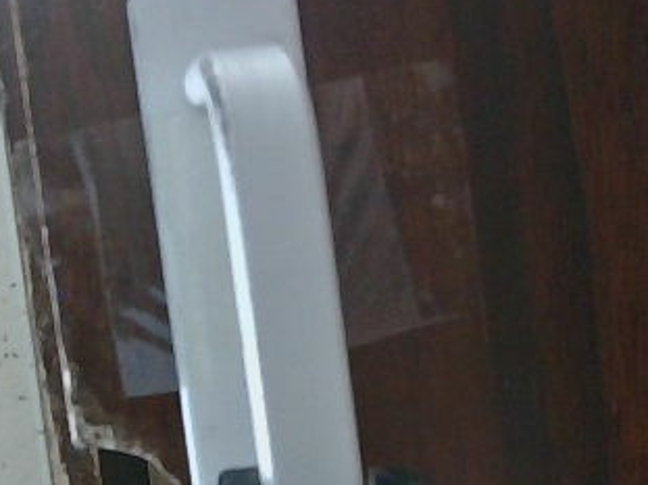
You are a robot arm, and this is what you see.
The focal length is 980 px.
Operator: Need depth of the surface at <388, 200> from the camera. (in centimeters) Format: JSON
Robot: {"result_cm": 18.2}
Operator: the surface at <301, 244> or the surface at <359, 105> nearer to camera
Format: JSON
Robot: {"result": "surface at <301, 244>"}
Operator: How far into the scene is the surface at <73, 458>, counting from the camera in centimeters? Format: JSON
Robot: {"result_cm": 25.6}
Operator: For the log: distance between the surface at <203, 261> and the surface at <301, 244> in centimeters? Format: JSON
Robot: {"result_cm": 2.8}
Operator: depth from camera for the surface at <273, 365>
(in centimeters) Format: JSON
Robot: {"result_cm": 14.1}
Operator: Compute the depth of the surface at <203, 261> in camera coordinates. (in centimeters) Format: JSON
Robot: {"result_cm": 16.3}
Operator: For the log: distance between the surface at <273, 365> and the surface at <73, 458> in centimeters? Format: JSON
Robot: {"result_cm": 13.7}
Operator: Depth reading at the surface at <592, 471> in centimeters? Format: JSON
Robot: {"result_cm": 28.1}
